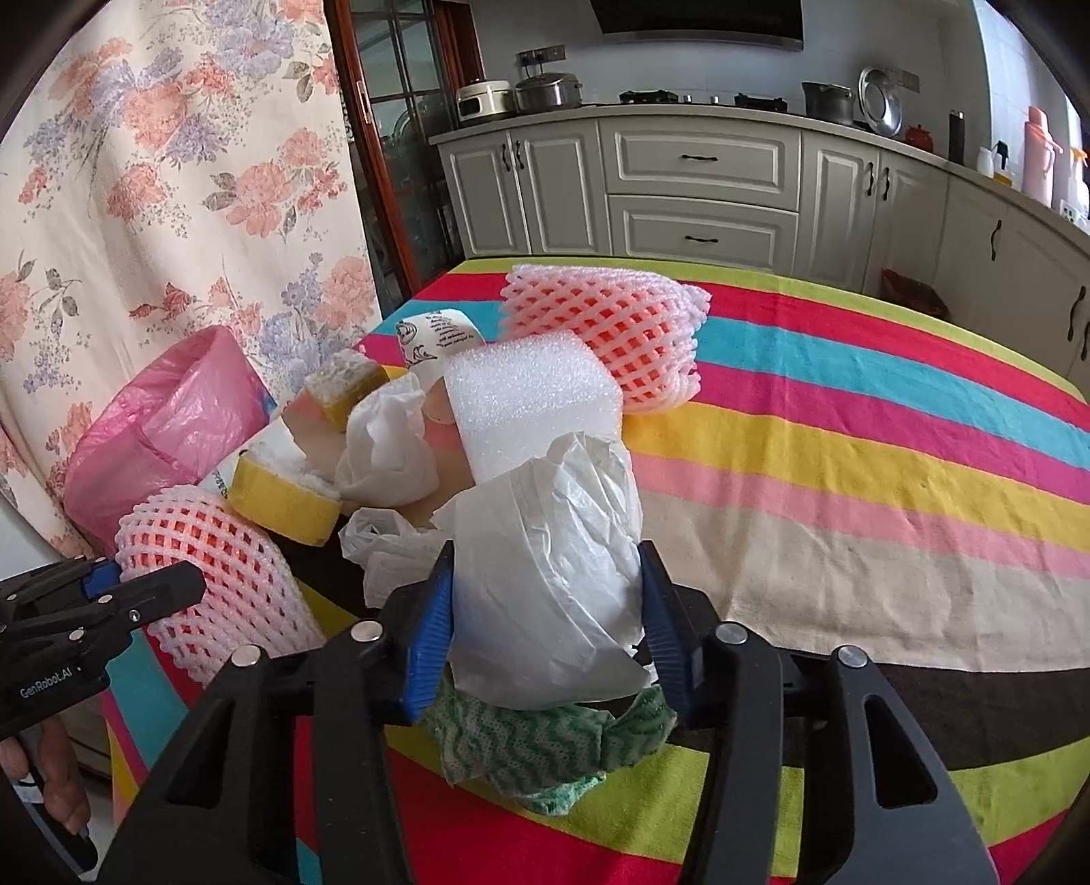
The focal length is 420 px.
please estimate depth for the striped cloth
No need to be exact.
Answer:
7 inches
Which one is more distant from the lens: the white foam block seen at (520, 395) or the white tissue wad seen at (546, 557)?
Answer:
The white foam block
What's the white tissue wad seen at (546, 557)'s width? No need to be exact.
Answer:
2 inches
